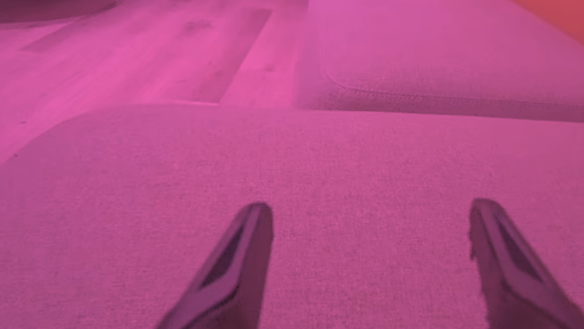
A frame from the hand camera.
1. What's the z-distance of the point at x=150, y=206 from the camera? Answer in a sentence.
From the lens, the point at x=150, y=206 is about 0.354 m away.
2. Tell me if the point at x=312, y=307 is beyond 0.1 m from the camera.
yes
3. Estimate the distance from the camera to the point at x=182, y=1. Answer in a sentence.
The distance from the camera to the point at x=182, y=1 is 2.565 m.
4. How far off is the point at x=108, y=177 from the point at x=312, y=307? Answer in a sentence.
The vector from the point at x=312, y=307 to the point at x=108, y=177 has a length of 0.203 m.
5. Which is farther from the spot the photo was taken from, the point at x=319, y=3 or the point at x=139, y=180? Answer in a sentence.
Of the point at x=319, y=3 and the point at x=139, y=180, the one farther from the camera is the point at x=319, y=3.
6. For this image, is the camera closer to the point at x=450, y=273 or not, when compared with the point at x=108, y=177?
yes
